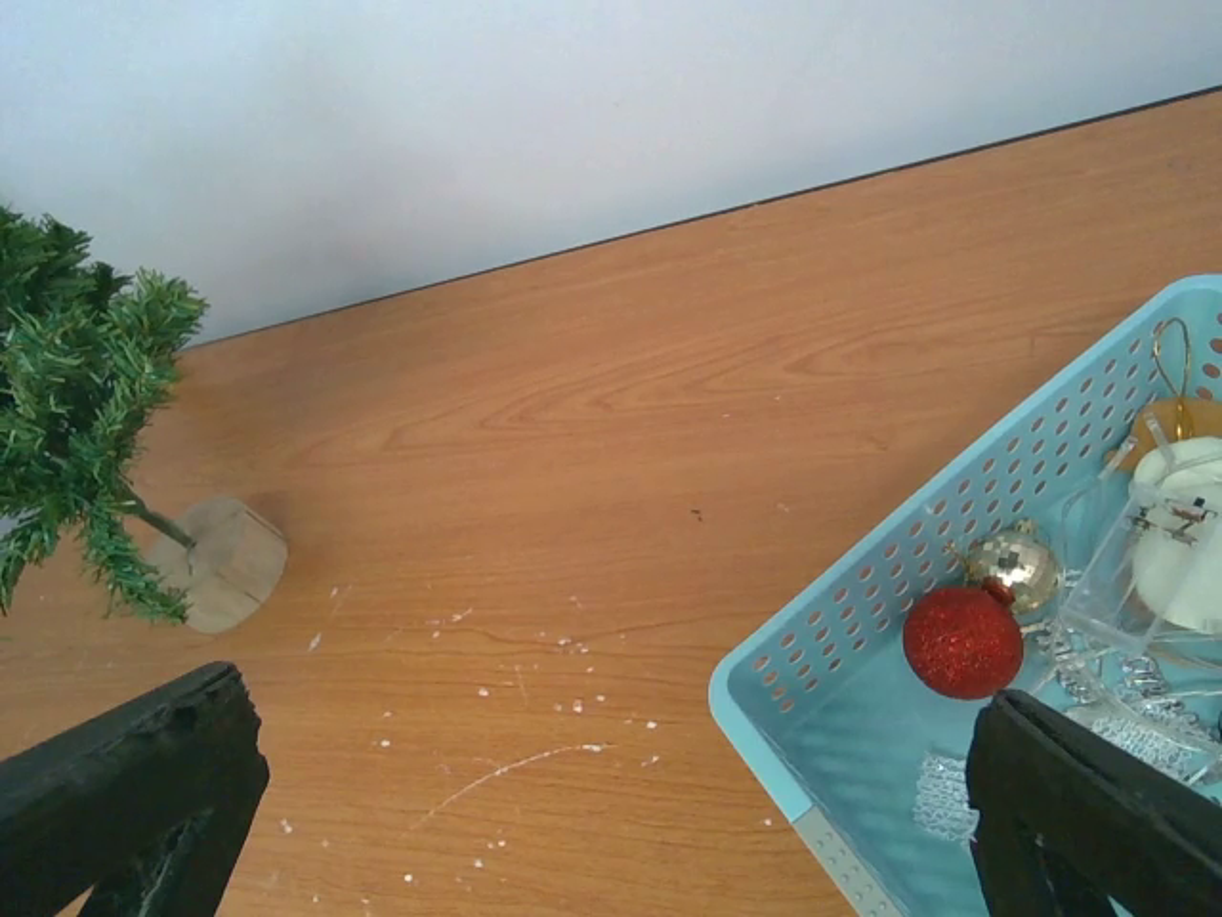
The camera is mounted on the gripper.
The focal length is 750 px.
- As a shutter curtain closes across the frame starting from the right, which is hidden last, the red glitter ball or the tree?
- the tree
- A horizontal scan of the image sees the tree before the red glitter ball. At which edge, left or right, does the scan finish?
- right
